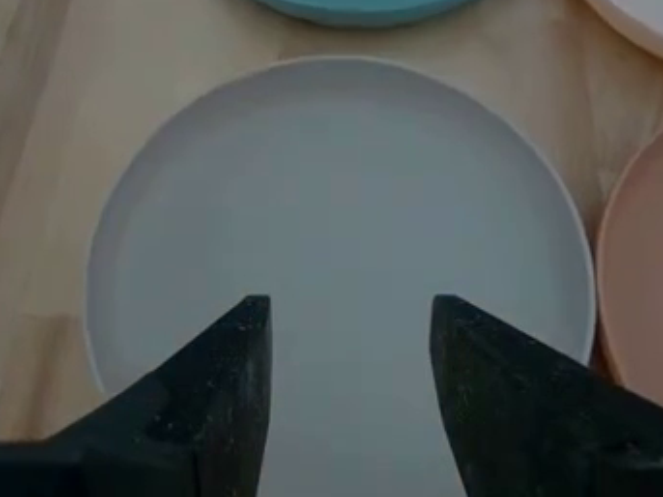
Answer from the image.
1. whats closer to the camera the point at 356,4 or the point at 374,211
Reply in plain English.
The point at 374,211, by the look of it.
2. Depth reading at the grey plate @ 339,234? A rough figure will do. Reply in plain English.
The camera is 253 mm from the grey plate @ 339,234.
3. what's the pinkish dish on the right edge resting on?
it's resting on a light wooden surface.
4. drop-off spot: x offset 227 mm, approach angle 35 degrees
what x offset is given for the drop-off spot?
the x offset for the drop-off spot is 227 mm.
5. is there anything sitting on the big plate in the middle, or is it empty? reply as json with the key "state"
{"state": "empty"}
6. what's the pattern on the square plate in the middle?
the plate in the middle is actually round, and it's plain with no pattern.
